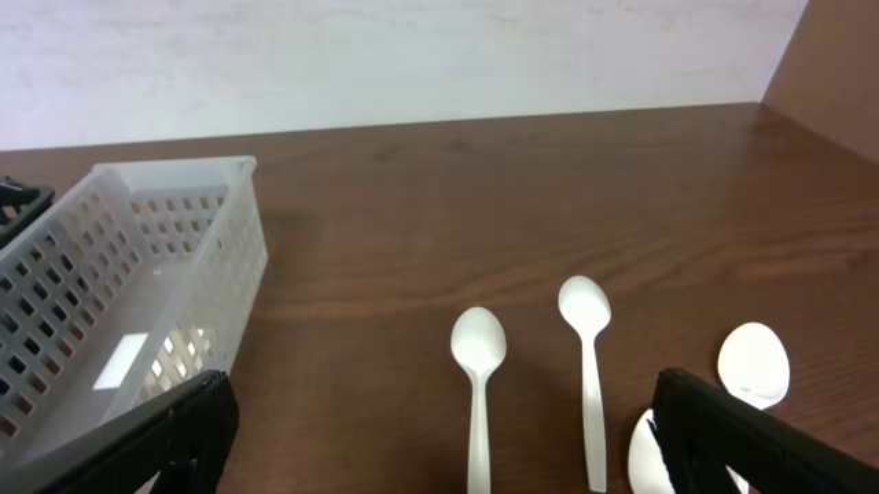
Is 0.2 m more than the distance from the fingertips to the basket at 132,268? no
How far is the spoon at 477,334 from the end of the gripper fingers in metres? 0.218 m
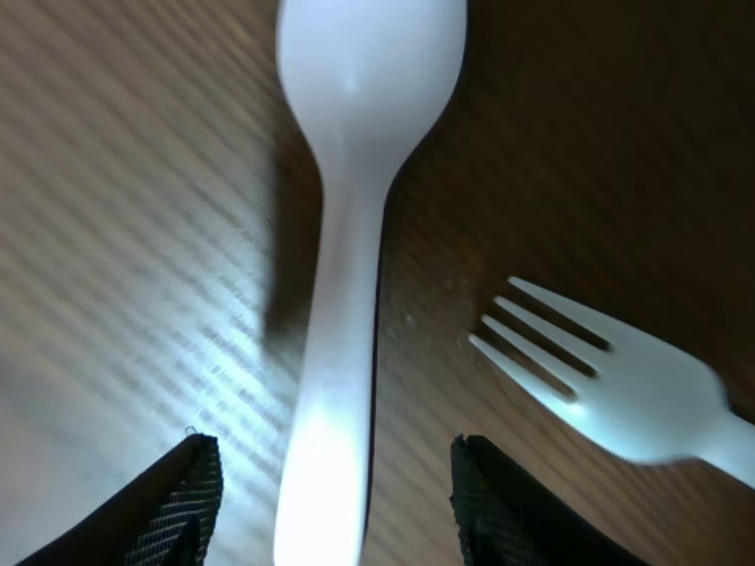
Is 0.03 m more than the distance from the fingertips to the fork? no
